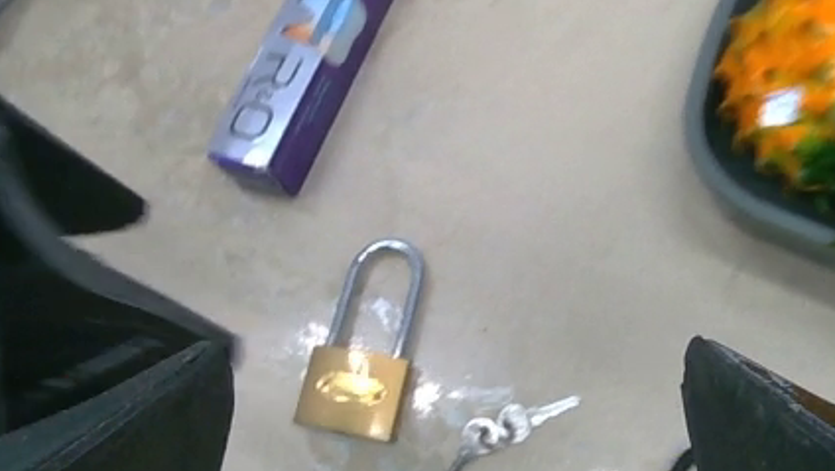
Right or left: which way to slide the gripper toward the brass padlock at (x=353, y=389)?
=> Left, that's it.
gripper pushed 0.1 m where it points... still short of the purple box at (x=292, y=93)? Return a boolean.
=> true
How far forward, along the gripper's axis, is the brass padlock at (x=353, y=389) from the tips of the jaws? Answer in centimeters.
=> I'd say 13.3 cm.
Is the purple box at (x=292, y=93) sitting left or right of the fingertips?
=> Looks like left.
